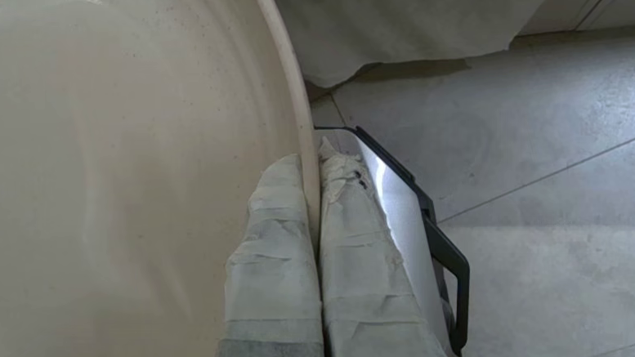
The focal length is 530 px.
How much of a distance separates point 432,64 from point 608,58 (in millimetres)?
287

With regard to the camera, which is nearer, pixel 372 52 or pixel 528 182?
pixel 372 52

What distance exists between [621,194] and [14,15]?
1002 mm

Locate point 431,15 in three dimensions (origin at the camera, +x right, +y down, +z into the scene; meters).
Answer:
(0.141, -0.205, 0.687)

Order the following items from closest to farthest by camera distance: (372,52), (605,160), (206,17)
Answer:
(206,17), (372,52), (605,160)

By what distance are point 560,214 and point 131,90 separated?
954 mm

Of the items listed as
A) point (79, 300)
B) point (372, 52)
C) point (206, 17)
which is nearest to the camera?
point (206, 17)

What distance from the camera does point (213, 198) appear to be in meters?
0.16

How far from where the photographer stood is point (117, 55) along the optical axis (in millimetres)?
164

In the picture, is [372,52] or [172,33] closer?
[172,33]

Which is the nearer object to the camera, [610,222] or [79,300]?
[79,300]

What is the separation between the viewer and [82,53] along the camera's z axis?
0.17 m

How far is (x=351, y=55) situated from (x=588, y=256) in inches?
22.03

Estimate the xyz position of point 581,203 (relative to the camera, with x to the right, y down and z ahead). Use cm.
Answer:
(46.1, 4.6, 96.9)

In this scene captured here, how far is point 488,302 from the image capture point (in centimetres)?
101.9

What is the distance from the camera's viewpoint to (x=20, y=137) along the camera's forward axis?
0.17 metres

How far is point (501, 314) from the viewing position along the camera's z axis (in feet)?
3.33

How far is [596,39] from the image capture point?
37.23 inches

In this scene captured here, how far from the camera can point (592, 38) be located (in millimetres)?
947

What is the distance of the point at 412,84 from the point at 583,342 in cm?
56.1

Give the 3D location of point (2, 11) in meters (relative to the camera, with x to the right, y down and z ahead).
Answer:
(-0.104, -0.056, 0.168)

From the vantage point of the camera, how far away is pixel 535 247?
3.257ft

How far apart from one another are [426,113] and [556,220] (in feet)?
0.99
